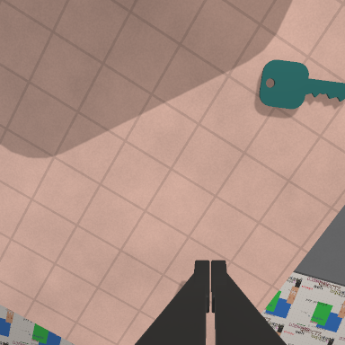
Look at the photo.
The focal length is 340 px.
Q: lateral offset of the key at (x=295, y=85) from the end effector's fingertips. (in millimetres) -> My estimate is 37 millimetres to the right.
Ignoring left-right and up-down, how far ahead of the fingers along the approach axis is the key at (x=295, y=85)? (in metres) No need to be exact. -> Roughly 0.01 metres ahead of the tips.
